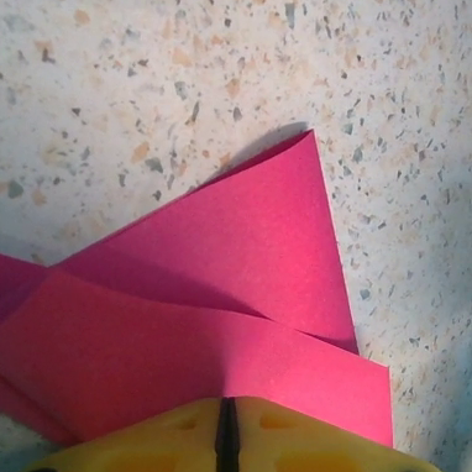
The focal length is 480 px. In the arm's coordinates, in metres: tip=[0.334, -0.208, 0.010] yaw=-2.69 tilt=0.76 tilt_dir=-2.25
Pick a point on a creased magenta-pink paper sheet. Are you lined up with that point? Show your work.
Creased magenta-pink paper sheet: pixel (213, 298)
Spot straight below the gripper: (218, 414)
Gap right in the image ~ -0.004 m
Gap up in the image ~ 0.025 m
Image right, in the arm's axes = (cos(yaw), sin(yaw)) = (cos(-2.69), sin(-2.69)) = (-0.900, -0.436)
Image up, in the arm's axes = (-sin(yaw), cos(yaw)) = (0.436, -0.900)
Move = gap right * image right + gap up * image up = -0.004 * (-0.900, -0.436) + 0.025 * (0.436, -0.900) = (0.015, -0.021) m
Target = tip + move = (0.334, -0.208) + (0.015, -0.021) = (0.349, -0.229) m
Distance to move = sqrt(0.015**2 + (-0.021)**2) = 0.026 m
Lined up (within 0.02 m)? 0.026 >= 0.02, so no
